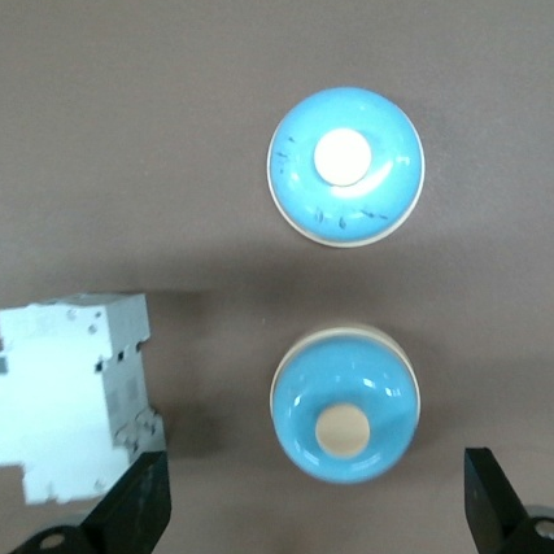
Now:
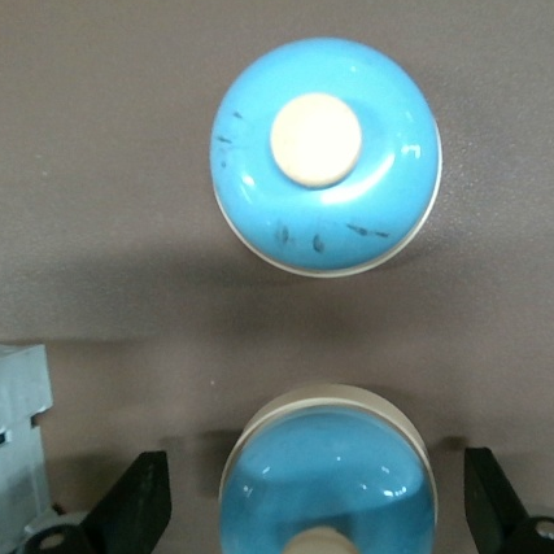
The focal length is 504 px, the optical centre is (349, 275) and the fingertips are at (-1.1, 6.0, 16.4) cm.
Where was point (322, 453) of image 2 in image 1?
[343, 362]
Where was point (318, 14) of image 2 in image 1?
[340, 63]
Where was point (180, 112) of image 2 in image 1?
[243, 131]
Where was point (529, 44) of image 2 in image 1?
[487, 85]
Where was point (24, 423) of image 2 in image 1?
[134, 347]
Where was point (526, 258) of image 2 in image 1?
[484, 235]
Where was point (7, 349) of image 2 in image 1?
[121, 296]
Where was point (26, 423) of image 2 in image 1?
[134, 347]
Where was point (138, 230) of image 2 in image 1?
[211, 213]
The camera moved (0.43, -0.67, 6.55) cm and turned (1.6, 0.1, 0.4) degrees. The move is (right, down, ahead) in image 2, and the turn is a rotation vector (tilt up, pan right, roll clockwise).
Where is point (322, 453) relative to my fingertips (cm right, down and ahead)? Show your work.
Same point in image 1: (343, 362)
Lens distortion: small
With the camera's turn undone = (343, 362) rotated by (-1.6, -0.1, -0.4) degrees = (343, 377)
Parallax in y = 377 - 453 = -76 px
Pixels from centre = 377 - 275 = 102 px
Depth = (focal length × move down - pixels from centre × move ahead) / parallax = (504 × (-0.67) - 102 × 6.55) / (-76) = (-337.68 - 668.1) / (-76) = -1005.78 / (-76) = 13.2 cm
Right of the camera = (x - centre x) × depth / focal length = (322 - 349) × 13.2 / 504 = -0.7 cm
Down from the camera = (y - centre y) × depth / focal length = (453 - 275) × 13.2 / 504 = 4.7 cm
Offset = (right, down, depth) - fingertips = (-0.7, 4.7, 13.2) - (-1.1, 6.0, 16.4) = (0.4, -1.3, -3.2) cm
Is that point where the fingertips would close? maybe
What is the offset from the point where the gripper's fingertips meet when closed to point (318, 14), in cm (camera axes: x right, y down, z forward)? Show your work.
Same point in image 1: (340, 63)
Lens distortion: small
With the camera's turn undone = (340, 63) rotated by (-1.6, -0.1, -0.4) degrees = (338, 79)
Parallax in y = 79 - 14 = 65 px
Pixels from centre = 79 - 275 = -196 px
Depth = (focal length × move down - pixels from centre × move ahead) / parallax = (504 × (-0.67) - (-196) × 6.55) / 65 = (-337.68 - (-1283.8)) / 65 = 946.12 / 65 = 14.6 cm
Right of the camera = (x - centre x) × depth / focal length = (318 - 349) × 14.6 / 504 = -0.9 cm
Down from the camera = (y - centre y) × depth / focal length = (14 - 275) × 14.6 / 504 = -7.6 cm
Offset = (right, down, depth) - fingertips = (-0.9, -7.6, 14.6) - (-1.1, 6.0, 16.4) = (0.2, -13.6, -1.8) cm
Is that point where the fingertips would close? no
